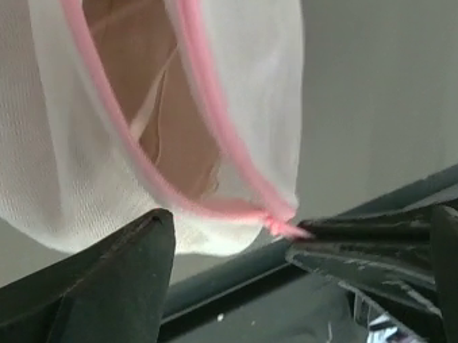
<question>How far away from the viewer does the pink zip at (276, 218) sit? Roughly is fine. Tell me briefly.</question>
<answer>Close to 18 cm.</answer>
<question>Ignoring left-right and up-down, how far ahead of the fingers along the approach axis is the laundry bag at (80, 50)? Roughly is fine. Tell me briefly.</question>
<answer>Still 3 cm.</answer>
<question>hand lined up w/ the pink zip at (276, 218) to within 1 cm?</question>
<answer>nope</answer>
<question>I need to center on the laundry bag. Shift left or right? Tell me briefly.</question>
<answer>From what I can see, left.</answer>
